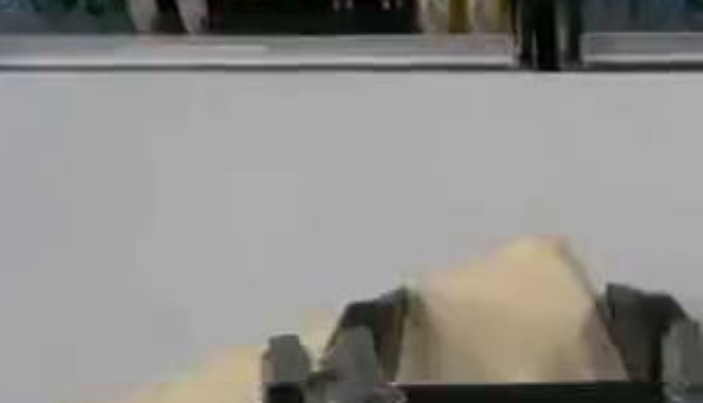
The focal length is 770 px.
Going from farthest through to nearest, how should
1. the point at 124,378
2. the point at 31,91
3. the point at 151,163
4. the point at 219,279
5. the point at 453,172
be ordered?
the point at 31,91 > the point at 151,163 > the point at 453,172 > the point at 219,279 > the point at 124,378

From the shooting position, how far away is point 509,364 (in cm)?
21.2

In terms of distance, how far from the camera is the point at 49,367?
23.8cm

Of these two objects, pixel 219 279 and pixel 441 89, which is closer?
pixel 219 279

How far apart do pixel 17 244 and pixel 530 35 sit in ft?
2.891

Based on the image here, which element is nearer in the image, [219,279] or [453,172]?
[219,279]

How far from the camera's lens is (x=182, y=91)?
0.343 m

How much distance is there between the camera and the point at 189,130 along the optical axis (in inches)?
12.54

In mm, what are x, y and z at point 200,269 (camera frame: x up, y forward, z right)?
(-21, 258, -46)

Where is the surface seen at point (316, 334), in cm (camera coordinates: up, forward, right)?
(-3.8, 23.1, -0.9)

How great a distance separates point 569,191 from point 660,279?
1.93 inches

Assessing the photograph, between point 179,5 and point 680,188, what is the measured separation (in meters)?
1.042

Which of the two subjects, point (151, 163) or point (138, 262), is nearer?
point (138, 262)

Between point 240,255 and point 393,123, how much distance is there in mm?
83

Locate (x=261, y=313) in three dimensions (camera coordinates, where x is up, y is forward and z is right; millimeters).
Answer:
(-33, 241, -26)

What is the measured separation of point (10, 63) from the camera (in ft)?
4.137

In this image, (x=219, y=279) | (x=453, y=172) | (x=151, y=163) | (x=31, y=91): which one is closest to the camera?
(x=219, y=279)

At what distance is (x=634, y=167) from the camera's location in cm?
26.7

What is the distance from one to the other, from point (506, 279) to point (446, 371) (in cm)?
3.5

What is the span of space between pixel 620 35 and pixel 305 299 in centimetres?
92.7

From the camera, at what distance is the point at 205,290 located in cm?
25.2

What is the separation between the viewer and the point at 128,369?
0.232m

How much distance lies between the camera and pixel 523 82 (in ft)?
1.035
